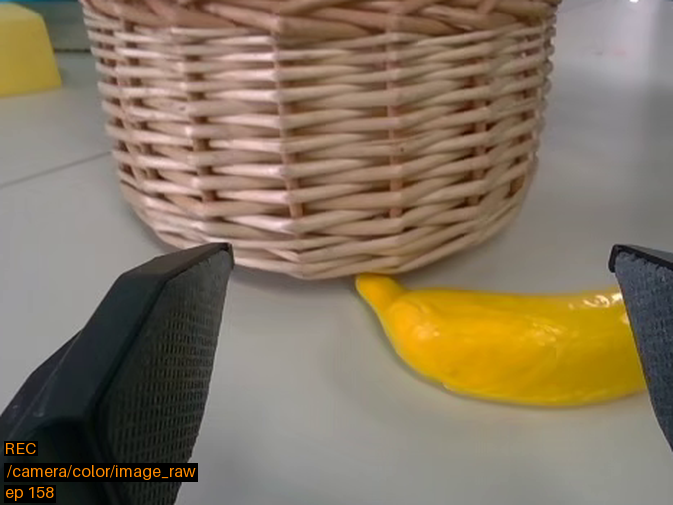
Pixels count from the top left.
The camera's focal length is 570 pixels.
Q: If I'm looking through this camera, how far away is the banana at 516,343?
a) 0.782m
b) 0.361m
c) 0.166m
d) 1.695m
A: c
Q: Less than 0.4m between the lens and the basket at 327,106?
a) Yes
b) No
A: a
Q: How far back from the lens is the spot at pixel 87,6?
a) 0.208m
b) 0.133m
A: a
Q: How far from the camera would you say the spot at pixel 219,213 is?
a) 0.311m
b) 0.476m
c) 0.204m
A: c
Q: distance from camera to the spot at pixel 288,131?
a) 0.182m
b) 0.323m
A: a
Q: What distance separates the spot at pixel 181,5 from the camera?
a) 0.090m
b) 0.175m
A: b
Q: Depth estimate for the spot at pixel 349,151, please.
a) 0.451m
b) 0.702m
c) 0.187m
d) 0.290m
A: c
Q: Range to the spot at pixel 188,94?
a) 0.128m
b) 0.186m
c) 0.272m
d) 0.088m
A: b
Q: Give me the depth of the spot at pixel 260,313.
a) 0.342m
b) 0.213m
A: b
